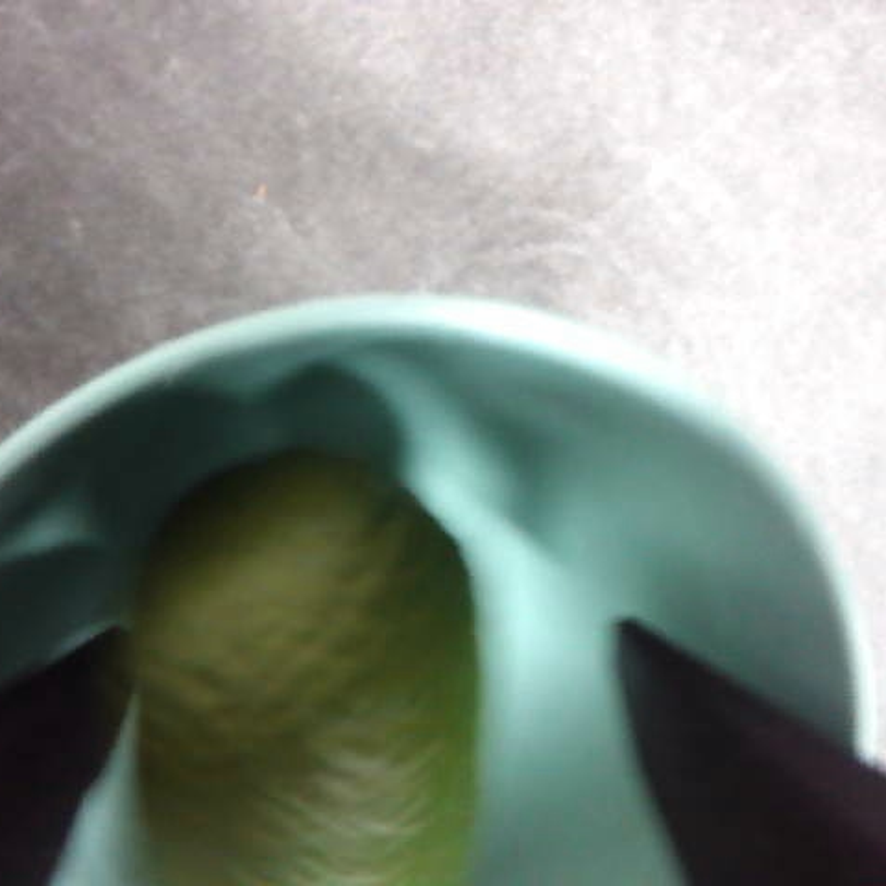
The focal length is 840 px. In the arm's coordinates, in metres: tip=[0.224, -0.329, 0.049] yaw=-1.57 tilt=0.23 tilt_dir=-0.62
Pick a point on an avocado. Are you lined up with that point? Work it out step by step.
Avocado: pixel (301, 674)
Where the gripper would land: (376, 644)
Error right in the picture ≈ -0.012 m
Error up in the picture ≈ 0.006 m (as if seen from straight overhead; perspective puts the point's pixel below the landing spot)
Picture right, in the arm's axes = (cos(yaw), sin(yaw)) = (cos(-1.57), sin(-1.57)) = (0.001, -1.000)
Picture up, in the arm's axes = (-sin(yaw), cos(yaw)) = (1.000, 0.001)
Move = error right × picture right + error up × picture up = -0.012 × (0.001, -1.000) + 0.006 × (1.000, 0.001) = (0.006, 0.012) m
New position = tip + move = (0.224, -0.329) + (0.006, 0.012) = (0.230, -0.317) m
Distance to move = √(0.006² + 0.012²) = 0.013 m
Lined up (within 0.02 m)? 0.013 < 0.02, so yes
